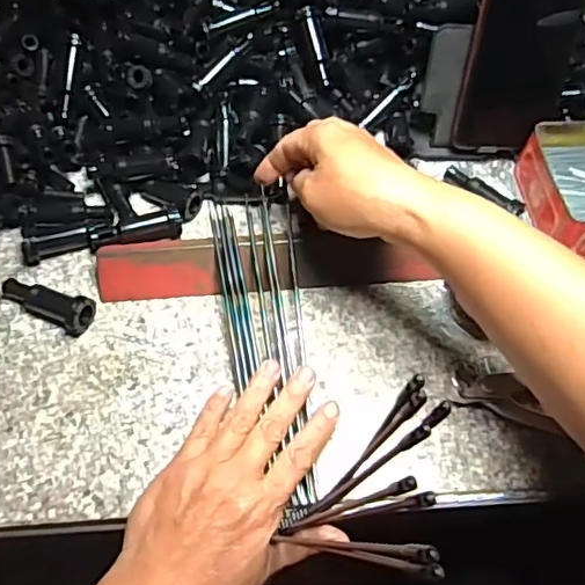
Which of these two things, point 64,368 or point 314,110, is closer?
point 64,368

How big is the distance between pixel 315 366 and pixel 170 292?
11.7 centimetres

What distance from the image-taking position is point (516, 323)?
13.20 inches

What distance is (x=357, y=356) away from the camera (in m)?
0.45

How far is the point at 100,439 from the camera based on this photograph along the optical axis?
16.10 inches

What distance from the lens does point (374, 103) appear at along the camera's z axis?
1.823 ft

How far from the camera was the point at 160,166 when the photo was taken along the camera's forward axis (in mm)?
499

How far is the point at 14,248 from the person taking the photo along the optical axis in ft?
1.58

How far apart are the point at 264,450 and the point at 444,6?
0.38m

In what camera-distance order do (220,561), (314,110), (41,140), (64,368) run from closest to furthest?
(220,561), (64,368), (41,140), (314,110)

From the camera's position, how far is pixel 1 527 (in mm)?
380

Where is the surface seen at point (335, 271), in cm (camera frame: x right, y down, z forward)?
(3.1, -1.5, 47.5)

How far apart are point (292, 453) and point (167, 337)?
0.409 ft

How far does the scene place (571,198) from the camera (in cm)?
51.0

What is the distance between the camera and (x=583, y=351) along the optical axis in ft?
1.03

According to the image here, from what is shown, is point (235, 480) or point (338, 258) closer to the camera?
point (235, 480)

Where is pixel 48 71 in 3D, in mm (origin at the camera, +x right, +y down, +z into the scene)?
(-204, -184, 531)

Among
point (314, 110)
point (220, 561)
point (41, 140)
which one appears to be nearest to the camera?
point (220, 561)

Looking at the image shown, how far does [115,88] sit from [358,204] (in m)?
0.26

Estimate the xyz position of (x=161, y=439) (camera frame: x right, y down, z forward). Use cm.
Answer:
(-8.3, 9.4, 41.1)

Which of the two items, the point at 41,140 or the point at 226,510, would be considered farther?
the point at 41,140

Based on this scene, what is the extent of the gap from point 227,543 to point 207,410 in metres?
0.09

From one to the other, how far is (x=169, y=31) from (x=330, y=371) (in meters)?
0.30
